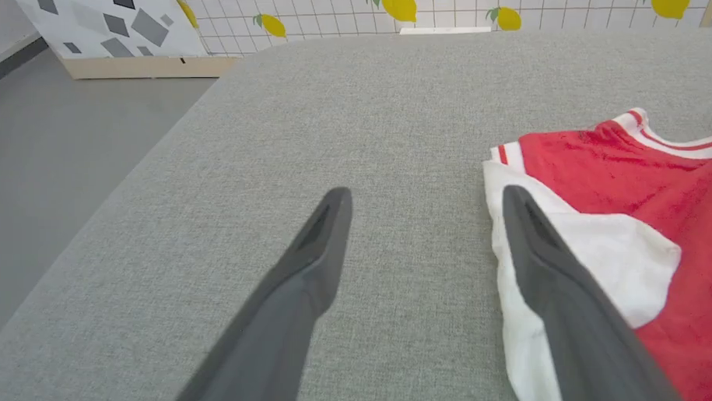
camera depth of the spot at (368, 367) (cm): 18
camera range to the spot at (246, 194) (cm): 28
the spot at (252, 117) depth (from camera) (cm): 35
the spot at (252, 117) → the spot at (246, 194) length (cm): 10
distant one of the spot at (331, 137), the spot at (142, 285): spot at (331, 137)
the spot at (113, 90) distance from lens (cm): 131
